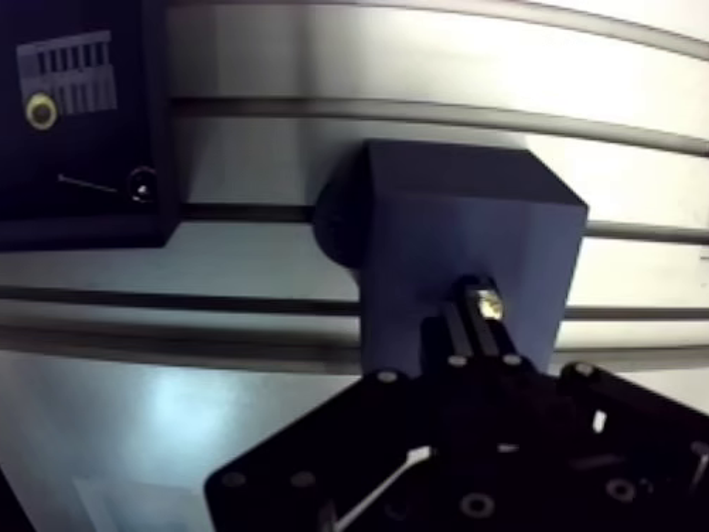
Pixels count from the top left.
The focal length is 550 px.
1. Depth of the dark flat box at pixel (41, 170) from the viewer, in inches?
8.8 inches
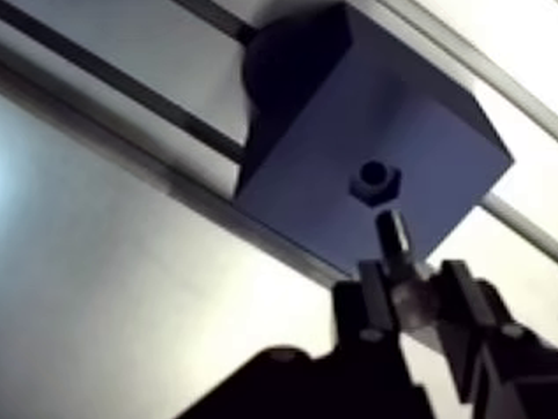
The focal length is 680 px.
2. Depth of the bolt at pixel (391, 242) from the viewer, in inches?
7.5 inches
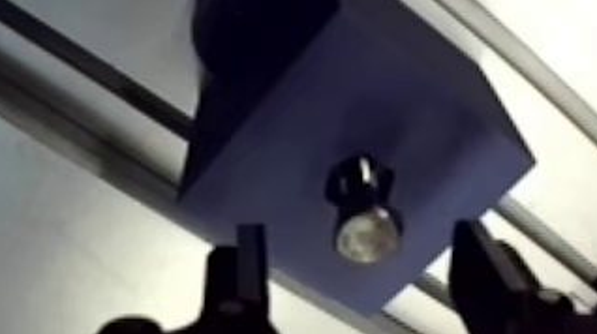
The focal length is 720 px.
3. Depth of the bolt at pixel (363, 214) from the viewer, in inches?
7.4 inches
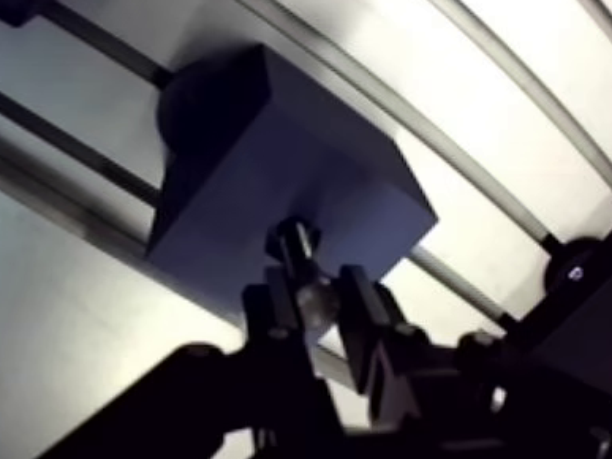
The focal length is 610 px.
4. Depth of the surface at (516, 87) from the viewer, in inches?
10.3 inches
